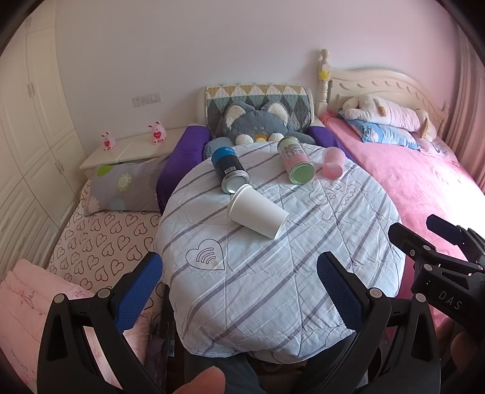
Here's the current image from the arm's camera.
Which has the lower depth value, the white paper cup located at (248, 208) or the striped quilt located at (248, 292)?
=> the striped quilt
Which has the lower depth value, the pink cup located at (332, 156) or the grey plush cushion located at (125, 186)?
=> the pink cup
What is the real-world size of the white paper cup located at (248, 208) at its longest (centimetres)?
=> about 9.7 cm
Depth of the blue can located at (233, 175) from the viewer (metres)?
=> about 0.376 m
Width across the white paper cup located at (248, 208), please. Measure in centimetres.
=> about 5.8 cm
